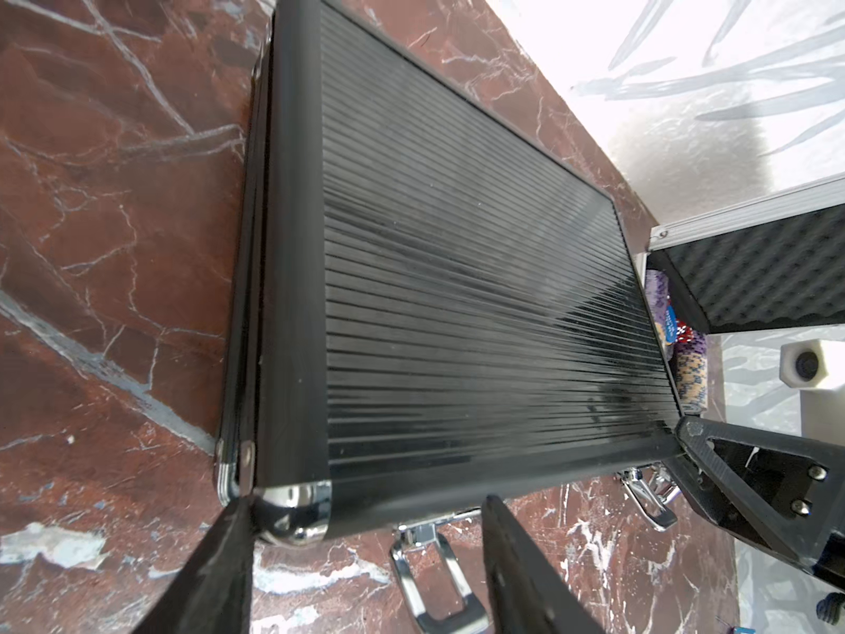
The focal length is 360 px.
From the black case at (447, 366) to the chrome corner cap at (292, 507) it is three inches.
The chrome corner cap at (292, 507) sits three inches from the camera.
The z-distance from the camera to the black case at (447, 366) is five inches.
